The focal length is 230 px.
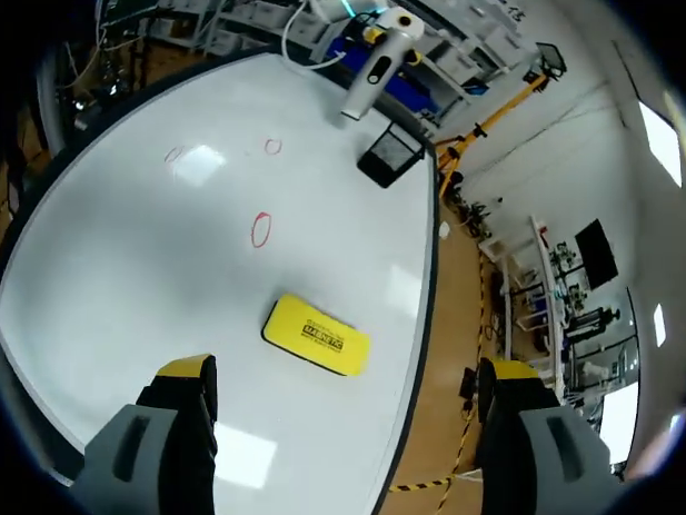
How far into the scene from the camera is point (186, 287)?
19.4 centimetres

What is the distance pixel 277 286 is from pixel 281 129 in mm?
269

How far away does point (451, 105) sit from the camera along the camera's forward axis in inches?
66.06

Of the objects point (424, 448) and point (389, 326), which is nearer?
point (389, 326)

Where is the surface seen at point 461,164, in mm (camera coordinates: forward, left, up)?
(2168, -1285, 1018)

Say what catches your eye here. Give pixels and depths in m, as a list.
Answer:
- eraser (316, 335): 0.219 m

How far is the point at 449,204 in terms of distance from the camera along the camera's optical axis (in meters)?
2.318

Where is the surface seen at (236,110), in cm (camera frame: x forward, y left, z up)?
(31.2, 18.3, 24.9)

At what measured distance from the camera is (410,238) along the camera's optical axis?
39.7 centimetres

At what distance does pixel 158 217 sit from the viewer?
0.199 metres

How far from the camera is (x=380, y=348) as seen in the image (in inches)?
11.00

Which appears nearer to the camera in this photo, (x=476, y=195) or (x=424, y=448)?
(x=424, y=448)

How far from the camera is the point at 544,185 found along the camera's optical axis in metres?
1.898

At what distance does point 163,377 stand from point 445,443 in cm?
183.3

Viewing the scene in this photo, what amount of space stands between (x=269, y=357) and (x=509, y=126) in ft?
8.673

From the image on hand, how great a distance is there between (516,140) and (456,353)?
2.154m

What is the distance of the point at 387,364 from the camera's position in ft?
0.902
